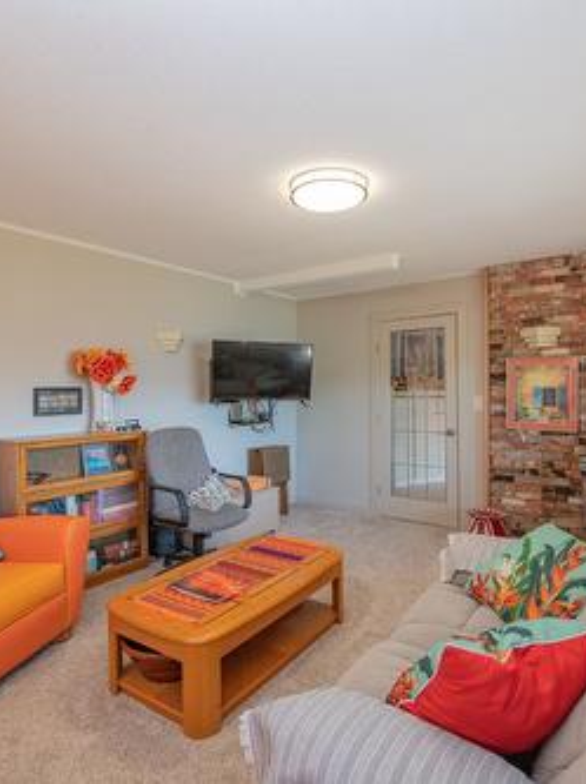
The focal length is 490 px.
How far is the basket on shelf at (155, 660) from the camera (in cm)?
205.7
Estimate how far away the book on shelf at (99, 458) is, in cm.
342.2
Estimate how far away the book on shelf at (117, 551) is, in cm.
351.0
